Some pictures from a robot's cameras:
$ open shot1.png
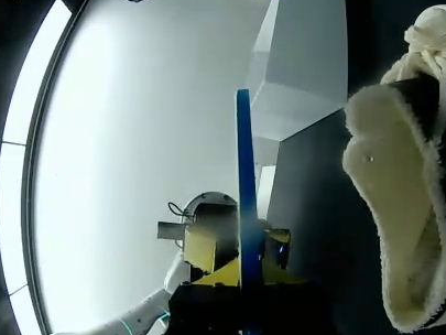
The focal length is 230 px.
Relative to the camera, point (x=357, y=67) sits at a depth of thirty centimetres.
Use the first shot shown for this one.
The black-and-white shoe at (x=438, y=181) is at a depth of six centimetres.
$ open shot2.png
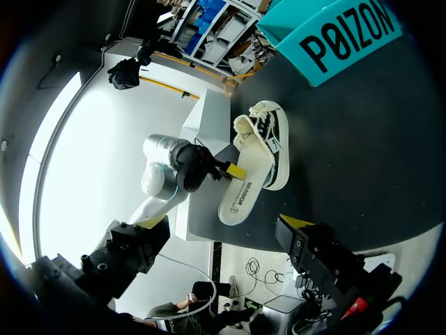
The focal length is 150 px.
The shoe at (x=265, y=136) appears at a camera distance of thirty-one centimetres.
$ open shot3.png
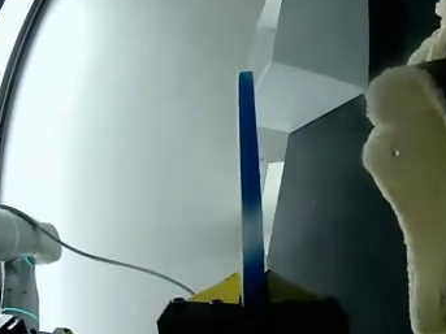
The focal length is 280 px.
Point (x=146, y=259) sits one hundred fifty centimetres from the camera.
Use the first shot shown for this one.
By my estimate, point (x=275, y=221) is sixty-one centimetres from the camera.
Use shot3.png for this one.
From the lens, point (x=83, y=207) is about one hundred fifty centimetres away.
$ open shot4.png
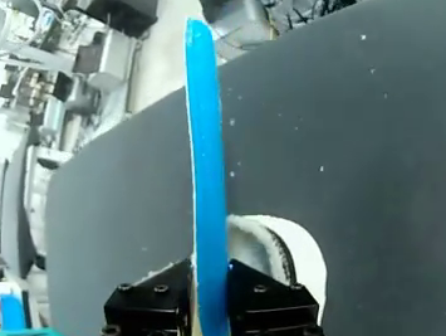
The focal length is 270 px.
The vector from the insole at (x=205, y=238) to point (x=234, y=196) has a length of eleven centimetres.
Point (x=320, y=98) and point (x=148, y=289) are sixteen centimetres apart.
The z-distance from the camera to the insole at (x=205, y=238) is nine centimetres.
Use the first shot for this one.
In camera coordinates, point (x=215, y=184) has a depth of one hundred fifty-four centimetres.
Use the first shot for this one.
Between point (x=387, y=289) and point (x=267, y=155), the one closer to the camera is point (x=387, y=289).
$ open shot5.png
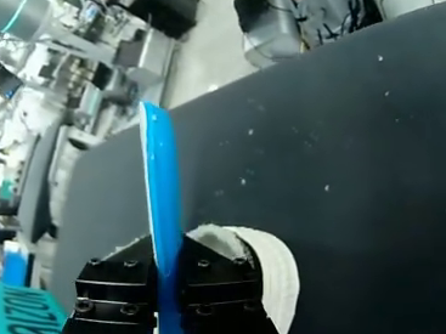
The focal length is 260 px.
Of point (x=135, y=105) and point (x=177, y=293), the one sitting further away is point (x=135, y=105).
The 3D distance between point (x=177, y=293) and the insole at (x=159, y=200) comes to four centimetres.
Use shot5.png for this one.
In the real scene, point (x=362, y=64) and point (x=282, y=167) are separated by ten centimetres, point to point.
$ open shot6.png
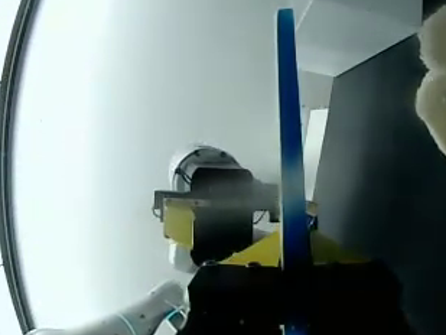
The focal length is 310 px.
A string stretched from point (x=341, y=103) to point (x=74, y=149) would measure one hundred fifty-two centimetres.
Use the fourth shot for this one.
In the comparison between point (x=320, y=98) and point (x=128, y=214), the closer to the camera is point (x=320, y=98).
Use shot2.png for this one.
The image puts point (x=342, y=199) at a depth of nineteen centimetres.
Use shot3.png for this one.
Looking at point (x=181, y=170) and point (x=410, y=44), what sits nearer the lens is point (x=410, y=44).
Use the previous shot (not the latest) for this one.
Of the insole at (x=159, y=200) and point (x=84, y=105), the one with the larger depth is point (x=84, y=105).
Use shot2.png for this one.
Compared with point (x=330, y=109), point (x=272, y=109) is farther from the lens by eleven centimetres.
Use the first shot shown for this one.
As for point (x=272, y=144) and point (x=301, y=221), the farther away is point (x=272, y=144).
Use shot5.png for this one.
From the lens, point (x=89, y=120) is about two hundred seventy-nine centimetres away.
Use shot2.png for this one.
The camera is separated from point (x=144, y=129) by one hundred fifty-eight centimetres.
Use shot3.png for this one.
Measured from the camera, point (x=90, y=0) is one hundred fifty-three centimetres away.
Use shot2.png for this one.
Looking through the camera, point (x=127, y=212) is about one hundred twenty-five centimetres away.
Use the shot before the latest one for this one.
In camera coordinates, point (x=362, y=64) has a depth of sixteen centimetres.
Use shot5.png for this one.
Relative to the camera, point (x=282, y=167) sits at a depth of nineteen centimetres.
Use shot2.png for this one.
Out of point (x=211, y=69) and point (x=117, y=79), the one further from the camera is point (x=211, y=69).
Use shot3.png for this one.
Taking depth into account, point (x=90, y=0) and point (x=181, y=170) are one hundred forty-one centimetres apart.
